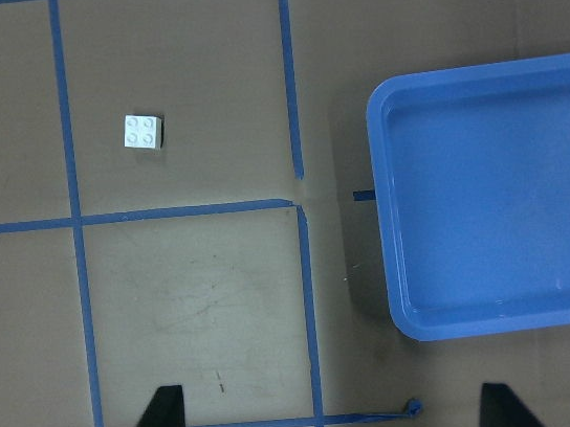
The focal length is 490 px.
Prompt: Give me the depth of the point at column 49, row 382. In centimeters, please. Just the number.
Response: 53.8

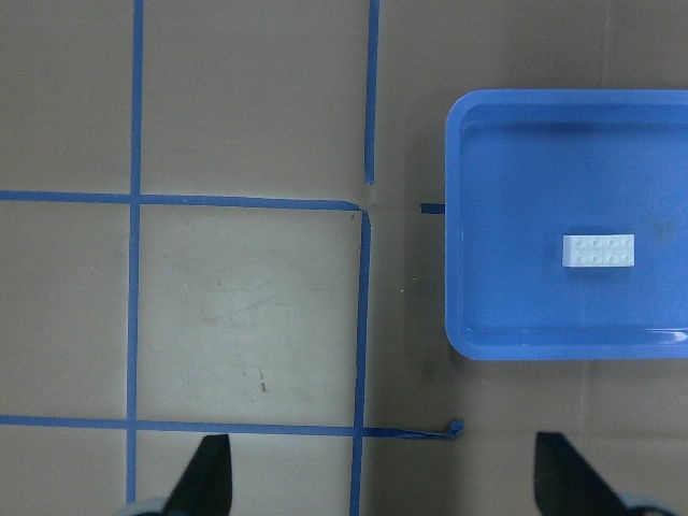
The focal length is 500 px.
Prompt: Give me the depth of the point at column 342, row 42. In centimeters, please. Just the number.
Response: 51.1

